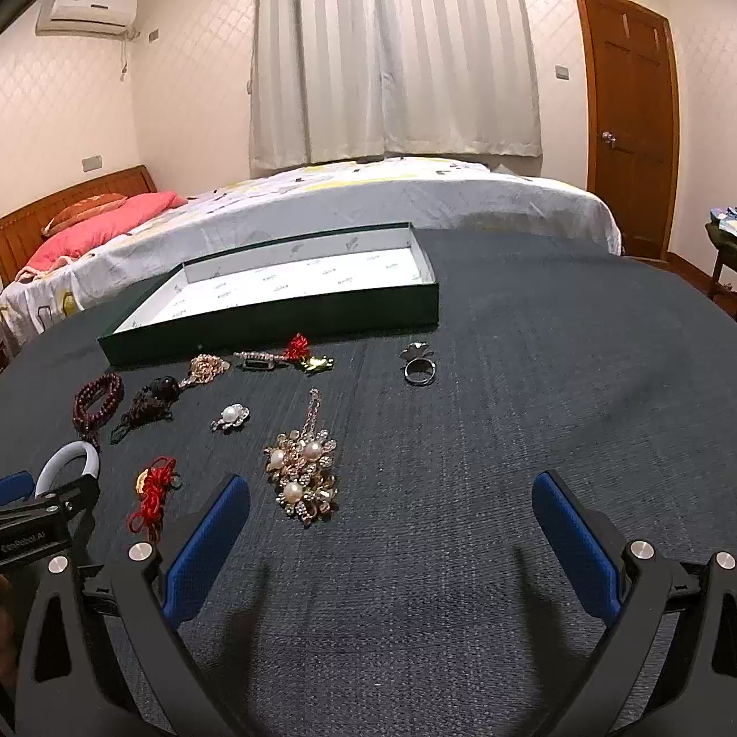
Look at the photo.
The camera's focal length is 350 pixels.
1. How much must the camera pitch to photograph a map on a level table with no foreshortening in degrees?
approximately 54 degrees
